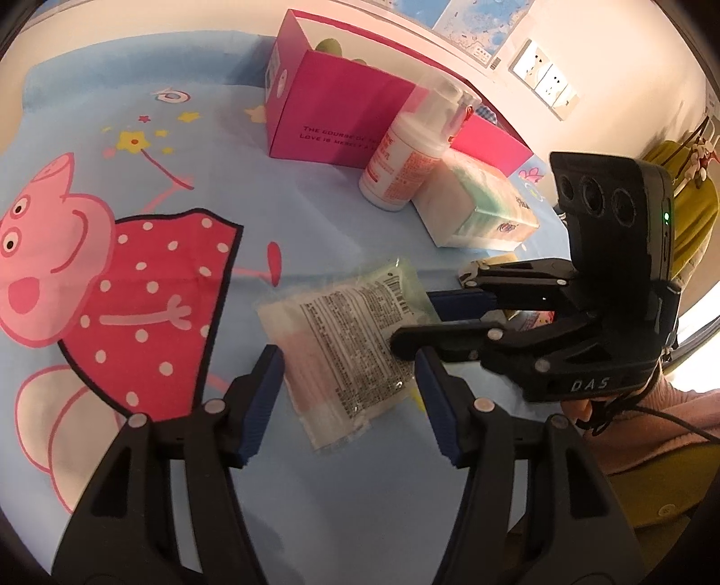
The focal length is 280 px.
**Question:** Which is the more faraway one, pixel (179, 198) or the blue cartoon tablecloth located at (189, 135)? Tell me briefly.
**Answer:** I'd go with the blue cartoon tablecloth located at (189, 135).

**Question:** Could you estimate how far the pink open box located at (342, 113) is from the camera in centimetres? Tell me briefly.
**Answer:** About 17.5 cm.

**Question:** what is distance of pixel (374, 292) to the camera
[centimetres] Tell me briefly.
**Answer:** It's about 14.7 cm away.

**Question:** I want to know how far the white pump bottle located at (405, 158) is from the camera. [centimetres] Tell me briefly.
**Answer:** Somewhere near 17.5 cm.

